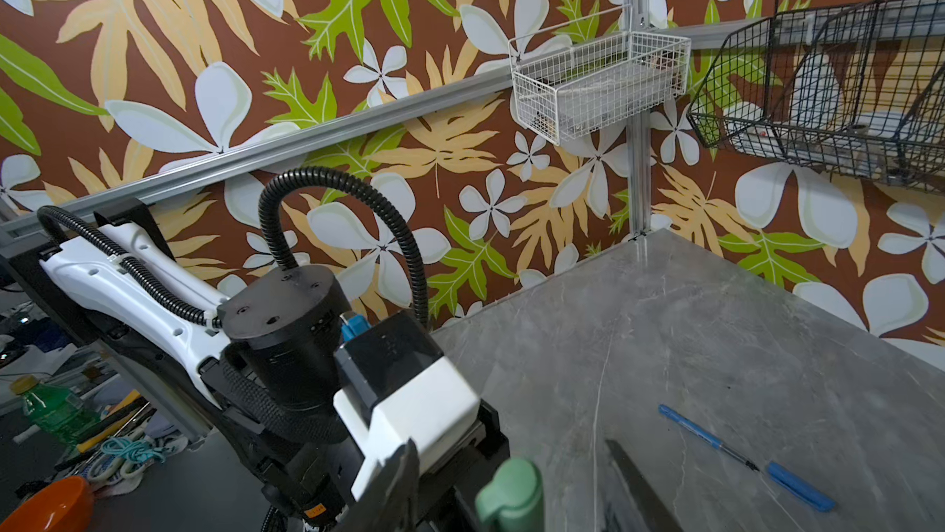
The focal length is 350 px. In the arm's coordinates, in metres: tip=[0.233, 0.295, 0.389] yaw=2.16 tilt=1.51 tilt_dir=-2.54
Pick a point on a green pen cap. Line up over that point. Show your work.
Green pen cap: at (513, 508)
Spot straight below the gripper: below the image
Gap right in the image ≈ 0.003 m
Gap up in the image ≈ -0.013 m, after correcting for the viewing angle (in raw pixels, the point is above the landing spot)
Image right, in the arm's axes = (cos(yaw), sin(yaw)) = (cos(2.16), sin(2.16)) = (-0.556, 0.831)
Image up, in the arm's axes = (-sin(yaw), cos(yaw)) = (-0.831, -0.556)
Move = gap right · image right + gap up · image up = 0.003 · (-0.556, 0.831) + (-0.013) · (-0.831, -0.556) = (0.009, 0.010) m
Target = tip + move = (0.233, 0.295) + (0.009, 0.010) = (0.242, 0.305) m
Length of the move = √(0.009² + 0.010²) = 0.013 m
Lined up before the move (within 0.02 m)? 0.013 < 0.02, so yes
